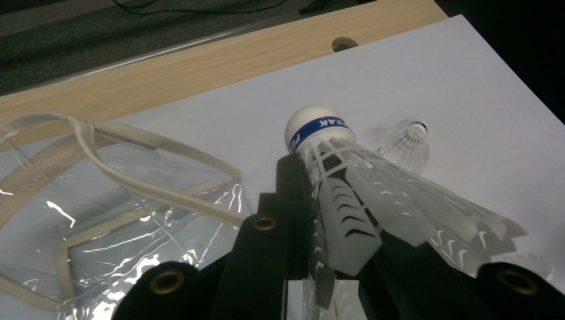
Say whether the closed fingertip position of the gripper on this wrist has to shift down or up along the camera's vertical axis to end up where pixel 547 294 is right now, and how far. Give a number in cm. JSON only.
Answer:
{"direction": "down", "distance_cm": 1.7}

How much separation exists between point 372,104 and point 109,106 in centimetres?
37.8

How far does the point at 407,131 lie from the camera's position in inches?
16.33

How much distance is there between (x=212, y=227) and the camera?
1.100ft

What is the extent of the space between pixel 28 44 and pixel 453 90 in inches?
60.03

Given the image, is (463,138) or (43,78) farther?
(43,78)

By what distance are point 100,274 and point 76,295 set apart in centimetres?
2.6

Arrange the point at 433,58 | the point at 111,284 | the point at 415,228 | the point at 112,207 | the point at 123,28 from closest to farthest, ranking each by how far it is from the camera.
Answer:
the point at 415,228 < the point at 111,284 < the point at 112,207 < the point at 433,58 < the point at 123,28

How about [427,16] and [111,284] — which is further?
[427,16]

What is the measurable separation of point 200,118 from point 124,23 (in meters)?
1.184

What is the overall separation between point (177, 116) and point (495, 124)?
0.478m

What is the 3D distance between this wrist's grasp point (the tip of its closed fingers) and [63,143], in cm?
22.7

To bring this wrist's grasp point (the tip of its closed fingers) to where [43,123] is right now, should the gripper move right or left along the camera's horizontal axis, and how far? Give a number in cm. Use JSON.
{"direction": "left", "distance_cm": 18.1}

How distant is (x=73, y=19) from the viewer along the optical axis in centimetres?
123.8

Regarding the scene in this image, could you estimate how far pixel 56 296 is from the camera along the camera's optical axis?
263 mm

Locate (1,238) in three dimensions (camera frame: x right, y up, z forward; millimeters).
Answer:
(-298, -83, 305)

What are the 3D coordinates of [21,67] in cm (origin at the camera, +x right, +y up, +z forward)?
(-102.1, 36.2, 112.3)

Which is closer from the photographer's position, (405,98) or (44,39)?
(405,98)

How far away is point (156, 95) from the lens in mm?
417

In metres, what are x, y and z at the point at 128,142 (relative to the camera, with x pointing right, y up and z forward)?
(-0.110, 0.013, 0.206)

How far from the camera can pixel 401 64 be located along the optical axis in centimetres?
47.6

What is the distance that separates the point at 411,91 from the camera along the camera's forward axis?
0.457 metres

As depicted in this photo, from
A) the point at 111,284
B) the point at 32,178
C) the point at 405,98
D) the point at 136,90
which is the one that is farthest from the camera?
the point at 405,98

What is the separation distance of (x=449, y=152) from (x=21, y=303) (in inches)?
21.35

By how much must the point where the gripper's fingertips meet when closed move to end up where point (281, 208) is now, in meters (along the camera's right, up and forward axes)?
(-0.010, -0.006, -0.032)

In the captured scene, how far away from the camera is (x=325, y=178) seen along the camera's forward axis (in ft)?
0.302

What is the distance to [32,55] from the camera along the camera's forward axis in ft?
3.768
